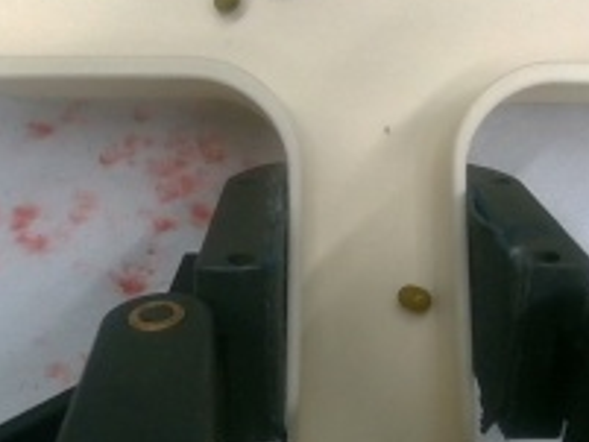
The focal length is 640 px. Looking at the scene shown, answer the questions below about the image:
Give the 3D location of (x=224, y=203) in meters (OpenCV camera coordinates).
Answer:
(-0.009, -0.002, 0.084)

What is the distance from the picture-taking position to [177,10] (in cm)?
10.7

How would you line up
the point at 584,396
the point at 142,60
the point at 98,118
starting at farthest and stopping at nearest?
the point at 98,118, the point at 142,60, the point at 584,396

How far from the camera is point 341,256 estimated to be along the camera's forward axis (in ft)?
0.33

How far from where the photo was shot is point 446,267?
0.309ft

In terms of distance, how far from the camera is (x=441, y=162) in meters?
0.10

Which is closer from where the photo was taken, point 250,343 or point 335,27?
point 250,343

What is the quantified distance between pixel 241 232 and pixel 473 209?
0.03 meters

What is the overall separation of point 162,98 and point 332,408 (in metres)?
0.06

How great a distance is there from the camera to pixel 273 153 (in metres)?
0.10

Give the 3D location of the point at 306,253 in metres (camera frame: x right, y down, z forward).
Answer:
(0.002, 0.005, 0.101)

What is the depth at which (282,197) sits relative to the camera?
0.09 meters

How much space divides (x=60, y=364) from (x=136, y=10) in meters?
0.06

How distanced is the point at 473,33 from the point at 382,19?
15 mm

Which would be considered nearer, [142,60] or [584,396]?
[584,396]

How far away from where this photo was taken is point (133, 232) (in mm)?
112

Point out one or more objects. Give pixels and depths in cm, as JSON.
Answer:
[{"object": "dustpan handle", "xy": [379, 393], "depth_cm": 9.7}, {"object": "single green bean", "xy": [411, 300], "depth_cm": 9.7}]

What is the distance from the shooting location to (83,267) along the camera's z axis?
0.11m
